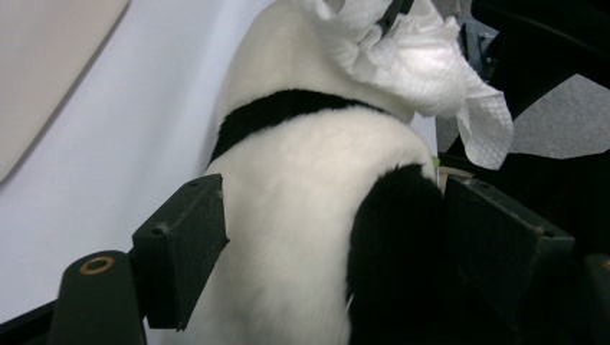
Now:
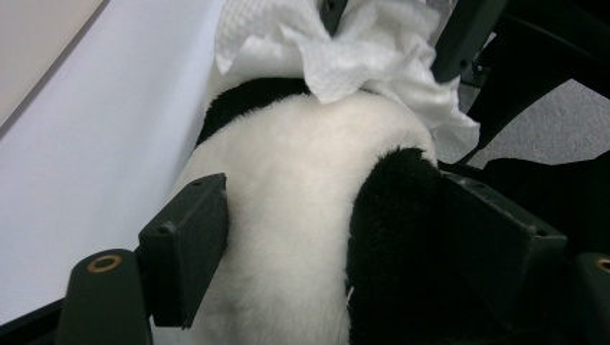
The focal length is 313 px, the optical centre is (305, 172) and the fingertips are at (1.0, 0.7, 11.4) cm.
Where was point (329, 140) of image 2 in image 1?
[333, 159]
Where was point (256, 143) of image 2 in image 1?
[267, 160]
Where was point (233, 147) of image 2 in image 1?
[246, 163]
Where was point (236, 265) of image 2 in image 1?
[246, 276]
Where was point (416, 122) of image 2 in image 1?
[415, 139]
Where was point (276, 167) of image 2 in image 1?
[284, 183]
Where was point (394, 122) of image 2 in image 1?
[393, 141]
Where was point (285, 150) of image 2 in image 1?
[293, 167]
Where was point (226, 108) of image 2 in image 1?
[240, 125]
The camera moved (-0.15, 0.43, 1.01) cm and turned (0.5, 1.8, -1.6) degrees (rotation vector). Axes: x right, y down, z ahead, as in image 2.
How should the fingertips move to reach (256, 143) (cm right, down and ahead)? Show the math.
In image 1: (267, 160)
Lens distortion: small, but the point shifts too little to triangulate reliably
Depth by eye ≈ 11.4 cm
Right of the camera = (x - centre x) × depth / focal length = (256 - 305) × 11.4 / 313 = -1.8 cm
Down from the camera = (y - centre y) × depth / focal length = (143 - 172) × 11.4 / 313 = -1.1 cm
From the fingertips = (right, down, depth) - fingertips = (-1.8, -1.1, 11.4) - (1.0, 0.7, 11.4) = (-2.8, -1.8, 0.0) cm
If I closed now, would that point be between the fingertips? maybe
